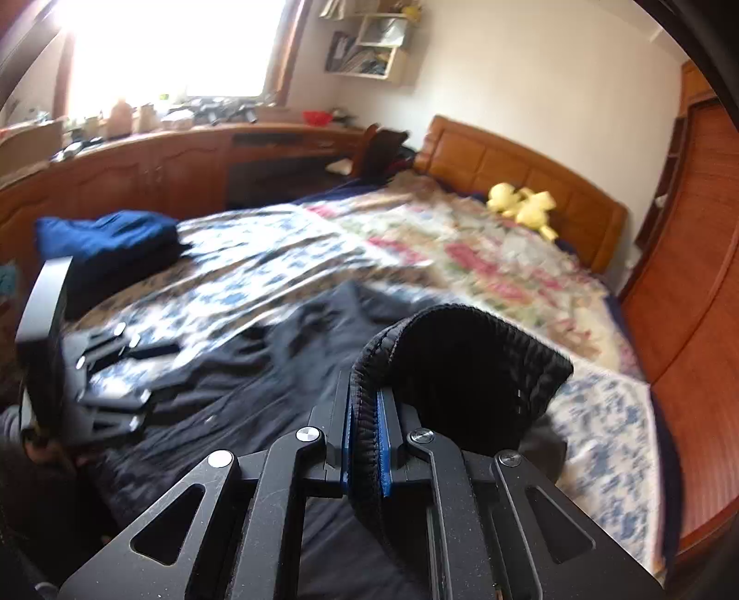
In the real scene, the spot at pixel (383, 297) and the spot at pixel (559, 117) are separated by one hundred eighty-two centimetres, point to point.
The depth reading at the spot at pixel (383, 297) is fifty-nine centimetres.
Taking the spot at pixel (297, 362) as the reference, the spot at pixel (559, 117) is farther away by seventy-eight centimetres.
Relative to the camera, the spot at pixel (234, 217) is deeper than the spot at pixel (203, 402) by forty-five centimetres.
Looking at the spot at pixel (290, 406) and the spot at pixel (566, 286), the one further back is the spot at pixel (566, 286).
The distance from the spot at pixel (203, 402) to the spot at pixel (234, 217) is sixty-two centimetres.
